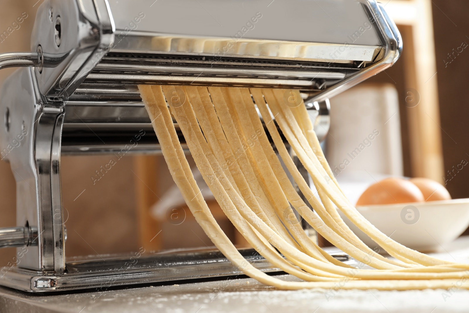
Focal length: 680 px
<question>what length is the brown egg at pixel <390, 193></question>
<answer>About 0.052 metres.</answer>
